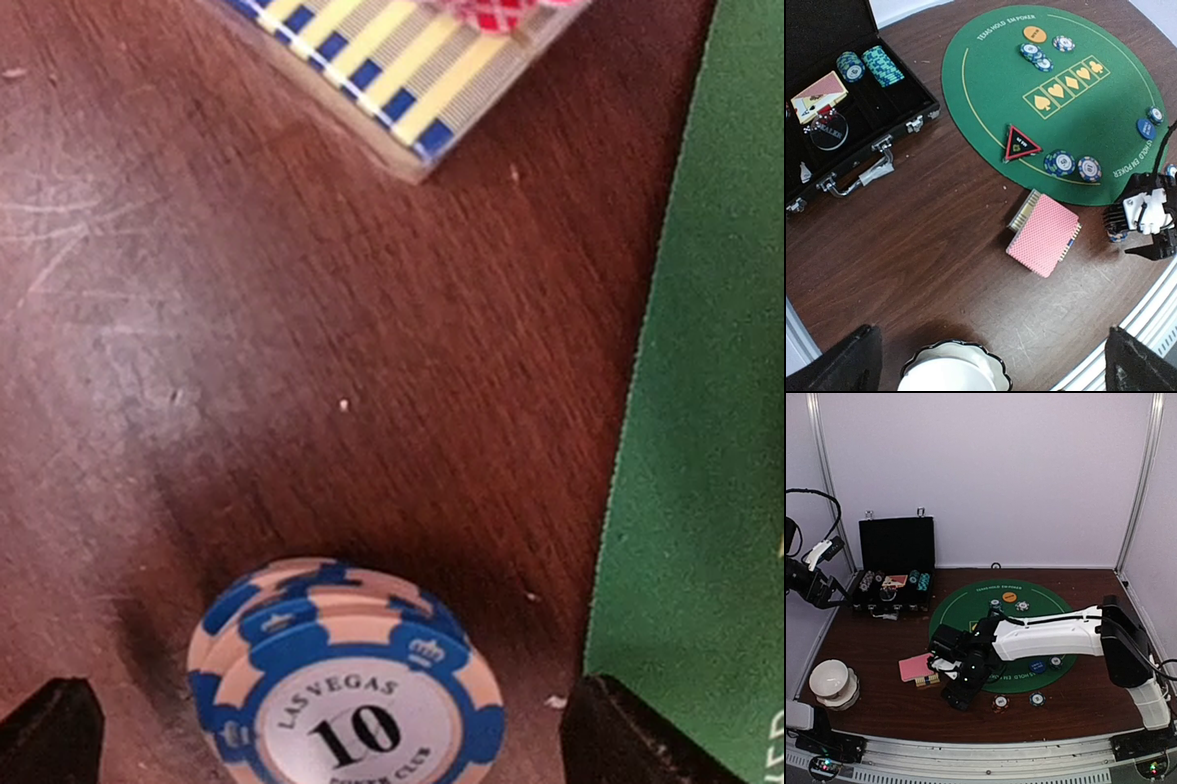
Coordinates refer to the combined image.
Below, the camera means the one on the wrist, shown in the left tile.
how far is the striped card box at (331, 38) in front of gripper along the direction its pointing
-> 0.015 m
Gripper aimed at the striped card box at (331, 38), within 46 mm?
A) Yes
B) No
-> B
